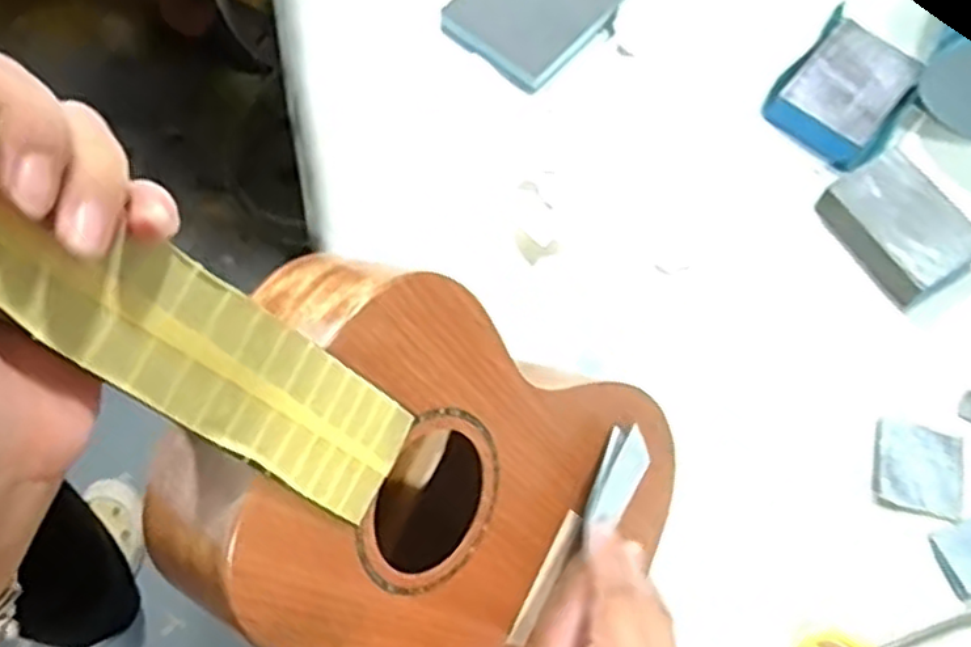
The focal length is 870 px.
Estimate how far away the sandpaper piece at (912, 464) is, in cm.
55.6
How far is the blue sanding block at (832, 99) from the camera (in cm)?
64.2
